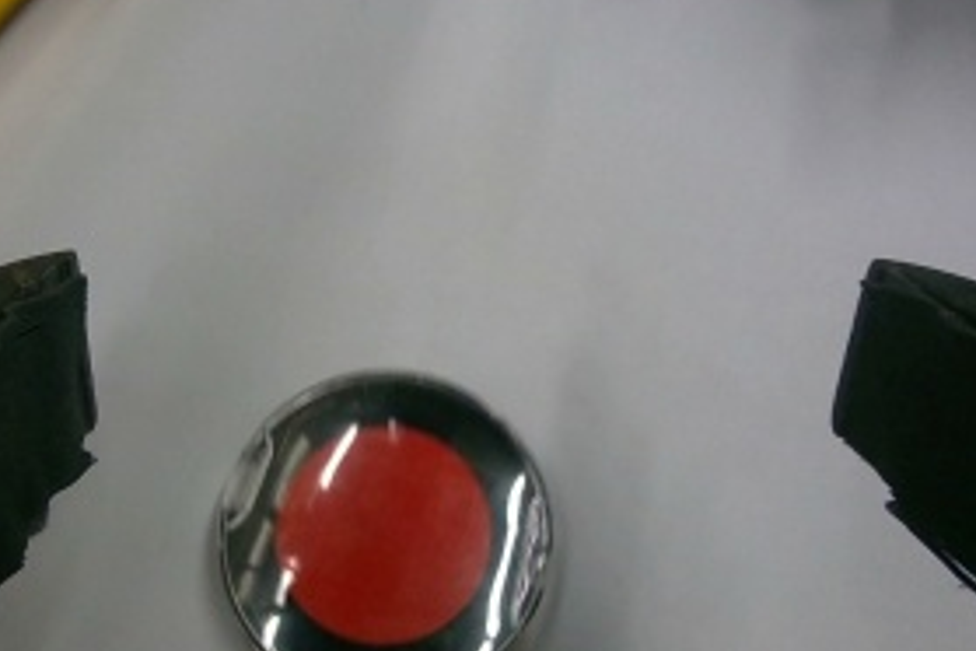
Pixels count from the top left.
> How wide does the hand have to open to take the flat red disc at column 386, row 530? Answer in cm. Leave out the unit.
3.9
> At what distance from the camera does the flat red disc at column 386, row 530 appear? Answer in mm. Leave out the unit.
140
